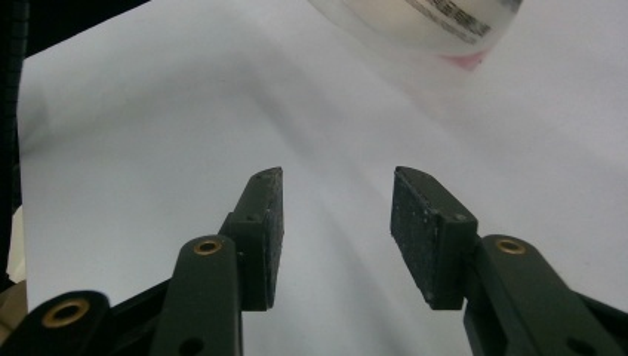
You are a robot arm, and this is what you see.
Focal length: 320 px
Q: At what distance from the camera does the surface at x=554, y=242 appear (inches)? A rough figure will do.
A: About 6 in.
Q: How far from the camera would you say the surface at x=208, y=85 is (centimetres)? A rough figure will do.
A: About 25 cm.
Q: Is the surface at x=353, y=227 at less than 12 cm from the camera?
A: No.
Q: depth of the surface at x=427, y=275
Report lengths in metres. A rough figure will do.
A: About 0.08 m.
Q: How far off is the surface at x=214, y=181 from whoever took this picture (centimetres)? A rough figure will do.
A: About 19 cm.
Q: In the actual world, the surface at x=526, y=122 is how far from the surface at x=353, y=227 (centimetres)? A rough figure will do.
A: About 11 cm.
